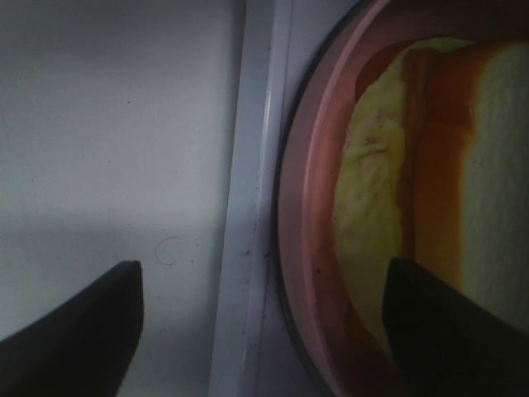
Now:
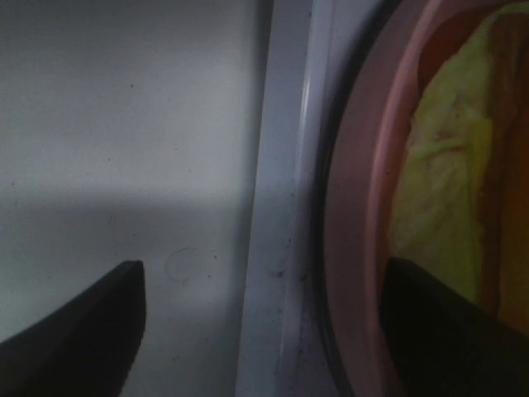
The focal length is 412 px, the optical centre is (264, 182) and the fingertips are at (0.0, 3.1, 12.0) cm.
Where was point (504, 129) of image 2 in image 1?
[413, 136]
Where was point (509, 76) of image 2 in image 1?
[416, 96]
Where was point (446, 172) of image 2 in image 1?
[373, 169]
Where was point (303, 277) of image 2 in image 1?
[267, 254]
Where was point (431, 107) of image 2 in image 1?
[360, 120]
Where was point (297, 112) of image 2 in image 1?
[261, 123]
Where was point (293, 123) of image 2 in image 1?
[258, 131]
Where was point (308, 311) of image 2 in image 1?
[270, 284]
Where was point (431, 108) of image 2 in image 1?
[361, 120]
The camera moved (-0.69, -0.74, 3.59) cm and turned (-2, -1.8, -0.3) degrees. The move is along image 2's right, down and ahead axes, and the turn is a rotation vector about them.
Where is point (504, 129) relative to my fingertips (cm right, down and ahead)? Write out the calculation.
Same point in image 1: (413, 136)
Lens distortion: small
Corrected for the turn = (413, 136) rotated by (2, 1.8, 0.3) degrees = (429, 122)
Disparity in x = 429 - 504 = -75 px
Pixels from centre = 429 - 264 = 165 px
Depth = (focal length * move right - pixels from centre * move ahead) / disparity = (412 * (-0.69) - 165 * 3.59) / (-75) = (-284.28 - 592.35) / (-75) = -876.63 / (-75) = 11.7 cm
Right of the camera = (x - centre x) * depth / focal length = (504 - 264) * 11.7 / 412 = 6.8 cm
Down from the camera = (y - centre y) * depth / focal length = (129 - 182) * 11.7 / 412 = -1.5 cm
Offset = (right, down, depth) - fingertips = (6.8, -1.5, 11.7) - (0.0, 3.1, 12.0) = (6.8, -4.6, -0.3) cm
Between the fingers? no
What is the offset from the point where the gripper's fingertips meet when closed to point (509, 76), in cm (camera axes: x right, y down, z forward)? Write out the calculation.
Same point in image 1: (416, 96)
Lens distortion: small
Corrected for the turn = (416, 96) rotated by (2, 1.8, 0.3) degrees = (433, 81)
Disparity in x = 433 - 509 = -76 px
Pixels from centre = 433 - 264 = 169 px
Depth = (focal length * move right - pixels from centre * move ahead) / disparity = (412 * (-0.69) - 169 * 3.59) / (-76) = (-284.28 - 606.71) / (-76) = -890.99 / (-76) = 11.7 cm
Right of the camera = (x - centre x) * depth / focal length = (509 - 264) * 11.7 / 412 = 7.0 cm
Down from the camera = (y - centre y) * depth / focal length = (76 - 182) * 11.7 / 412 = -3.0 cm
Offset = (right, down, depth) - fingertips = (7.0, -3.0, 11.7) - (0.0, 3.1, 12.0) = (7.0, -6.1, -0.3) cm
Between the fingers? no
